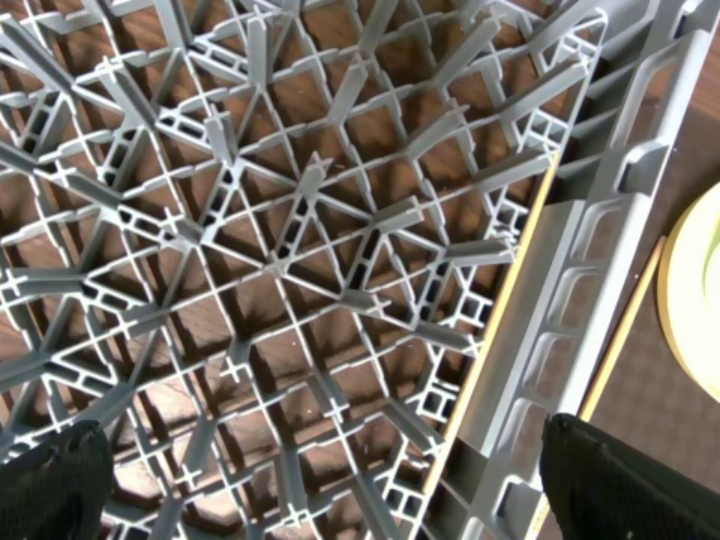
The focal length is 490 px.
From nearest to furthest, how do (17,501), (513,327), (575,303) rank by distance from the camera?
(17,501) → (575,303) → (513,327)

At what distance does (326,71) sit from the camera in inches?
12.60

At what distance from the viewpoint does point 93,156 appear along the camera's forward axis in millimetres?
282

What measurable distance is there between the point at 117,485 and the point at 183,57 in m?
0.271

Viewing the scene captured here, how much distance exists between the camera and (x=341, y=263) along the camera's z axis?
317mm

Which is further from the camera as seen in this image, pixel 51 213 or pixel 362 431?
pixel 362 431

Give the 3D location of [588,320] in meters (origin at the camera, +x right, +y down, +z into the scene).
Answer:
(0.115, 0.025, 0.256)

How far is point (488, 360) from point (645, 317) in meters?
0.136

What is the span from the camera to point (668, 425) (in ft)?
1.218

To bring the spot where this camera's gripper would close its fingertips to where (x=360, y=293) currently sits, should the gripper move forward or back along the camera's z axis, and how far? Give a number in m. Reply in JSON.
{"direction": "forward", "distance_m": 0.204}

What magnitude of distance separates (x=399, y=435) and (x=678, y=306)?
0.726ft

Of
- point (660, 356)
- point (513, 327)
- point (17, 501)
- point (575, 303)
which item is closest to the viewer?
point (17, 501)

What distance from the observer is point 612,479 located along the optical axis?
7.7 centimetres

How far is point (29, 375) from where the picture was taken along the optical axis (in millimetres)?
256

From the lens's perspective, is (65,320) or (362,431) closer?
(65,320)

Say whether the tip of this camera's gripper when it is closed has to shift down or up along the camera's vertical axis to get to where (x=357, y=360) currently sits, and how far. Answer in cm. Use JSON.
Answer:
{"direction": "down", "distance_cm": 2.5}

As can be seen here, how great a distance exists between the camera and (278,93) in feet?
1.029

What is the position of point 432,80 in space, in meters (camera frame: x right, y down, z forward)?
(0.047, -0.124, 0.322)

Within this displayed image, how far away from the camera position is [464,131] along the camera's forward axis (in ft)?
1.080

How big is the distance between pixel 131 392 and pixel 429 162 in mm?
240

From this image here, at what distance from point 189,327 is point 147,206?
8.1 cm

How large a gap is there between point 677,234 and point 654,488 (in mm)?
352

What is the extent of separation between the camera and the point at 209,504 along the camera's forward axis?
0.304 meters

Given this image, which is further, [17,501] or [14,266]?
[14,266]

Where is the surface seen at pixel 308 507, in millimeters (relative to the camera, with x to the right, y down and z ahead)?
(-34, 153, 311)

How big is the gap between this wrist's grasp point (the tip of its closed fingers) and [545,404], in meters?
0.198

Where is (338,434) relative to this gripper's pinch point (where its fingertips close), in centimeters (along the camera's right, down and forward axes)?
(-0.6, 7.2, 22.0)
